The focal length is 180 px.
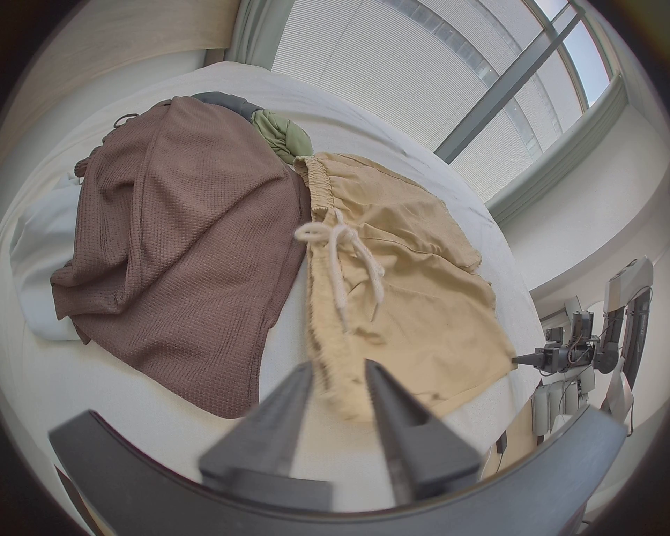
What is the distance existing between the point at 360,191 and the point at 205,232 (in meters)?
0.203

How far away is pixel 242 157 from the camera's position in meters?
0.168

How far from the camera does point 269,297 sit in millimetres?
144

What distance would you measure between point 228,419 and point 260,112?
1.289ft

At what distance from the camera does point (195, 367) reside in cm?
9.0

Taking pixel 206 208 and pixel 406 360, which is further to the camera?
pixel 406 360

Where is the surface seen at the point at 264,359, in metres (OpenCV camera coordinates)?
(-0.058, 0.074, 0.131)

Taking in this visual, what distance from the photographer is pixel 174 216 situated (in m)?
0.109

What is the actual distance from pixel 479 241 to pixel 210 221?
0.714 m

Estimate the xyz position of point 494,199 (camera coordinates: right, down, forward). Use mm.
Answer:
(1494, -650, 1292)

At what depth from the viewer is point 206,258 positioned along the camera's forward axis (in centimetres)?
12.6

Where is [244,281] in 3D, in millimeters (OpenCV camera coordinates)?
(-75, 11, 139)

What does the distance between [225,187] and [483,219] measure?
110.0 centimetres

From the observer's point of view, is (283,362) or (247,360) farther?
(283,362)

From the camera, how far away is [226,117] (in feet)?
0.592

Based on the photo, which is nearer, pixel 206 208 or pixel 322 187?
pixel 206 208

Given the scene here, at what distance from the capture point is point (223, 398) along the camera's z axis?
0.091 meters

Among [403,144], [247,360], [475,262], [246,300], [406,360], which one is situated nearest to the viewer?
[247,360]

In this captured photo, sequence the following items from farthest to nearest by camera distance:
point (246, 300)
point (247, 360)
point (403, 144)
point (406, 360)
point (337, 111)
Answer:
point (403, 144), point (337, 111), point (406, 360), point (246, 300), point (247, 360)

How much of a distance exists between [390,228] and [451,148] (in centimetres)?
143.7

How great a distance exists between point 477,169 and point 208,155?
1.829 metres

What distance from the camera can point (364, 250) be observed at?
7.19 inches

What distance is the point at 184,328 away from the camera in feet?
0.315
